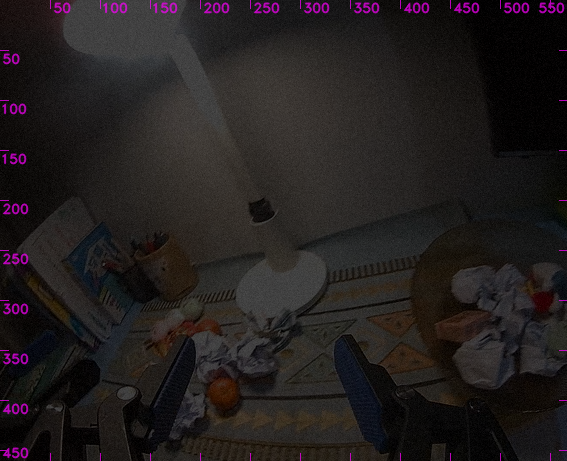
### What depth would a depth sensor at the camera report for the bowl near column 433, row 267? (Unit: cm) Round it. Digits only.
29

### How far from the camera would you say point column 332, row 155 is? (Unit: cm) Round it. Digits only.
42

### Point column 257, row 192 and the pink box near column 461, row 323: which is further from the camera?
point column 257, row 192

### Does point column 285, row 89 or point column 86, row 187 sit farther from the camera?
point column 86, row 187

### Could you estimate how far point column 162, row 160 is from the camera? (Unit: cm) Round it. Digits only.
46

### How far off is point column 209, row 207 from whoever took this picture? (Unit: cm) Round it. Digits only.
50

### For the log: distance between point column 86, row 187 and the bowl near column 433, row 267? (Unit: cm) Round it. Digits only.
70

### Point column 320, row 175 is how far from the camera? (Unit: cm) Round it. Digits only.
44

